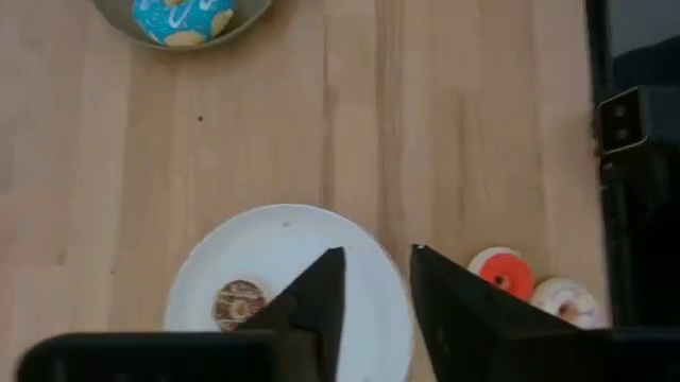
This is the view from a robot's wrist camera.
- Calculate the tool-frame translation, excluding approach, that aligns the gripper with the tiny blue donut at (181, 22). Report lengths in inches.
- To center the tiny blue donut at (181, 22) on the tool axis, the gripper moves 6.3 inches to the left and 3.8 inches up.
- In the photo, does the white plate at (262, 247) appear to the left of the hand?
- Yes.
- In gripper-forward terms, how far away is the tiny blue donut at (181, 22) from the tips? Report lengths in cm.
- Approx. 25.2 centimeters.
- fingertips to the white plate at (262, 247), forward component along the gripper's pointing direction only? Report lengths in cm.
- Around 17.1 centimeters forward.
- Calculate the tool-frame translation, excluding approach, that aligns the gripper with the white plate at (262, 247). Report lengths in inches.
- In the gripper's frame, pointing the fingers straight at the white plate at (262, 247) calls for a shift of 3.2 inches to the left and 3.6 inches down.
